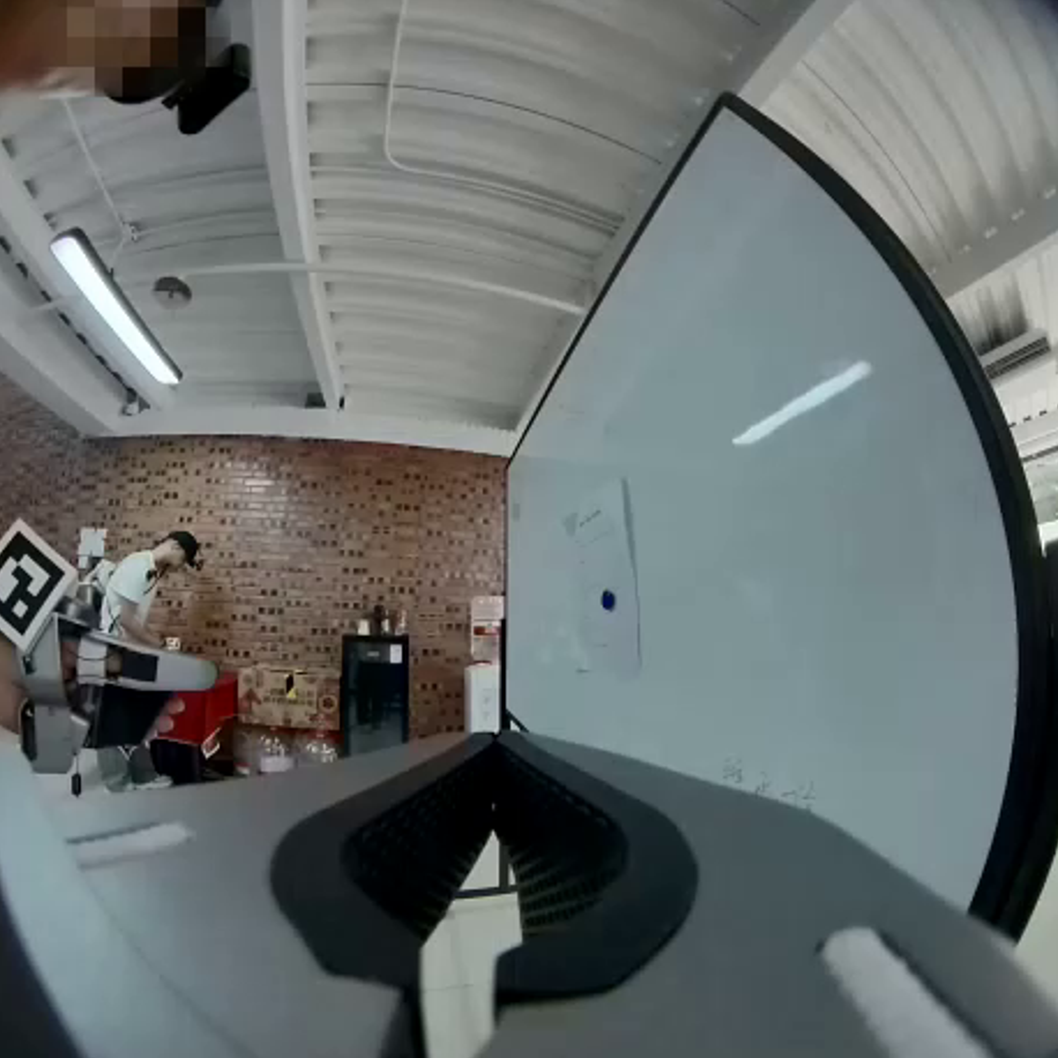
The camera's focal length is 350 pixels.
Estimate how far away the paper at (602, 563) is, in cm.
54.5
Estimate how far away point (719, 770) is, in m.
0.263
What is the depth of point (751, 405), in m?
0.250
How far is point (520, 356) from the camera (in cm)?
194.7
